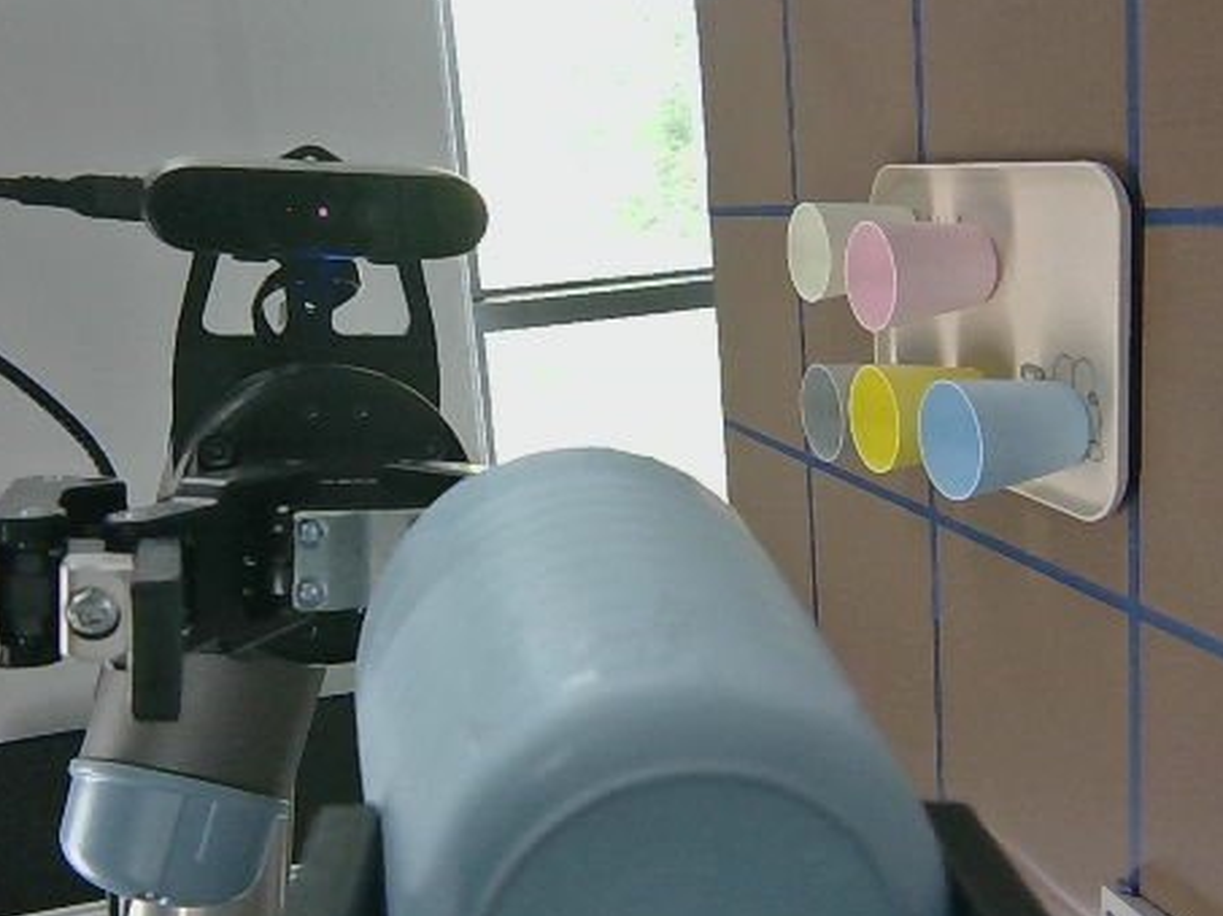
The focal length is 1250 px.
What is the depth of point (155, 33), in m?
2.27
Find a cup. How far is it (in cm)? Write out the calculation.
Position in the image: (927, 268)
Edges: (845, 283), (991, 244)
Span in the image = √((991 - 845)² + (283 - 244)²) = 151 px
Actual span ≈ 10.2 cm
Depth = focal length × actual span / span in the image = 1250 × 10.2 / 151 = 84.4 cm
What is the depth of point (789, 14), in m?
1.14
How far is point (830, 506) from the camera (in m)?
1.19
